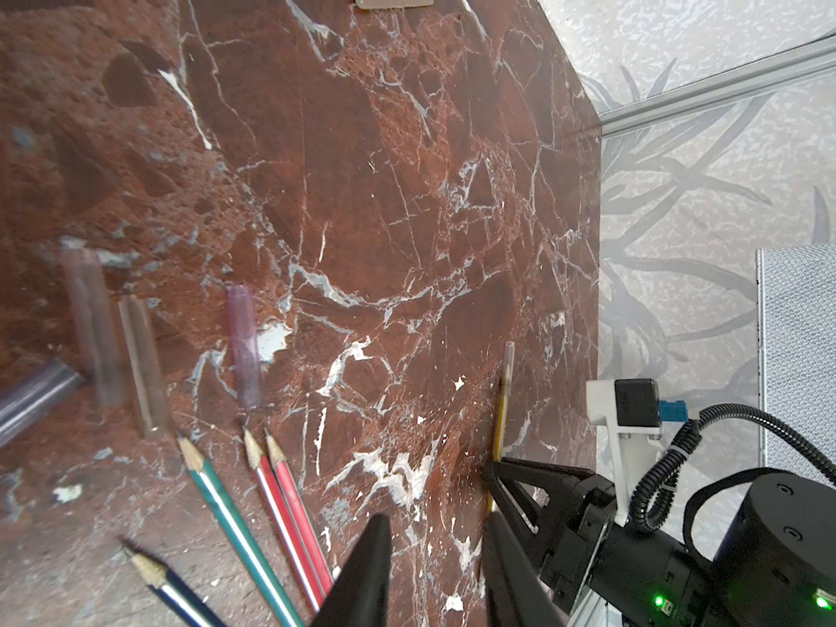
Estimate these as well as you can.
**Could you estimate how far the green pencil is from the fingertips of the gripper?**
Around 10.0 cm.

